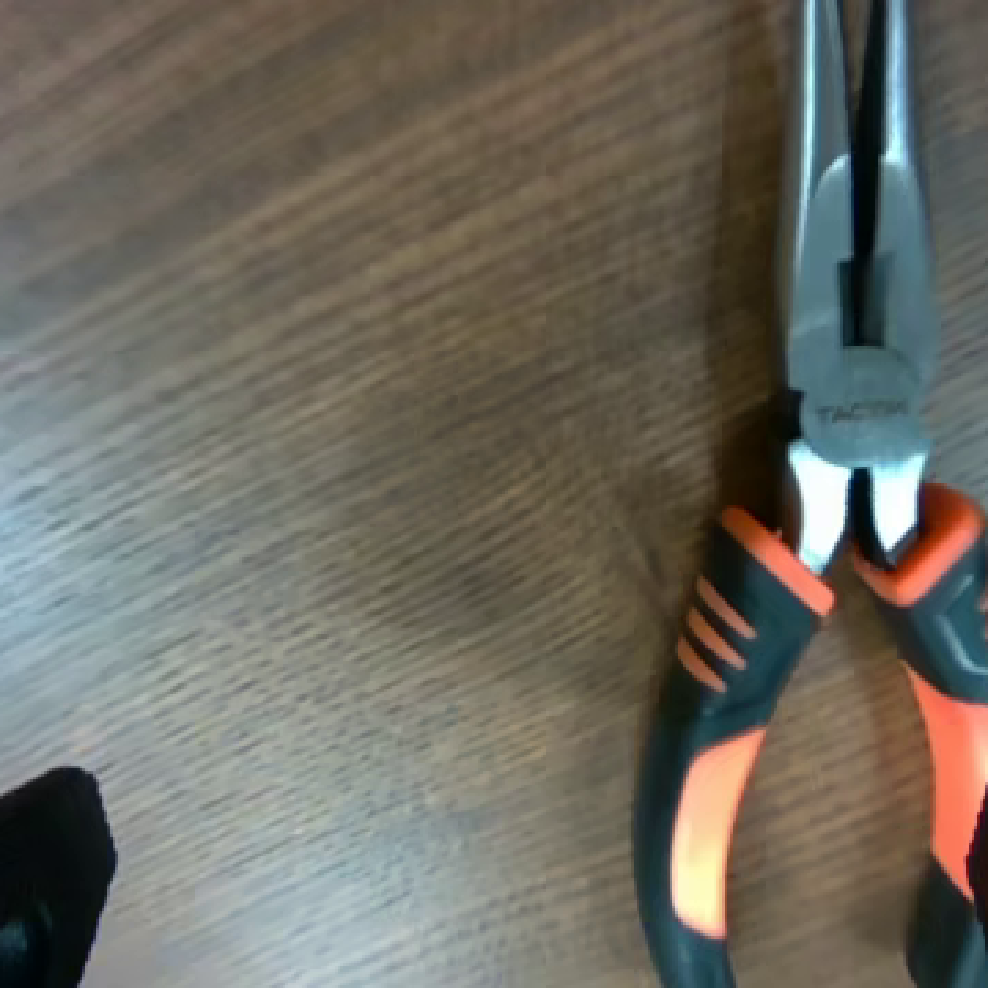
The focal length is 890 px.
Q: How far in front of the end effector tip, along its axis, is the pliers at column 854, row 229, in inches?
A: Around 1.8 inches
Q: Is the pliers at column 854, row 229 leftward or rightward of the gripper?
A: Right
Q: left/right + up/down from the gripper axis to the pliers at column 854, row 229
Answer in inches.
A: Right 1.6 inches; up 2.1 inches
